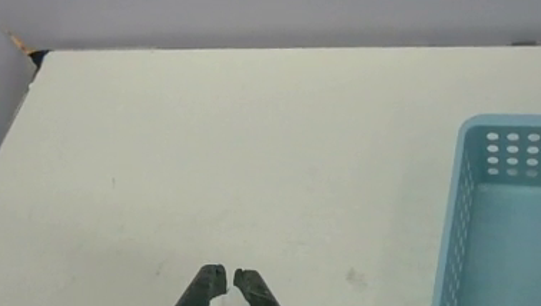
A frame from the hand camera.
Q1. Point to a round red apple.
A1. I can't find the round red apple in this picture.

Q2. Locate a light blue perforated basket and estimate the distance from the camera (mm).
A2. (497,276), 497 millimetres

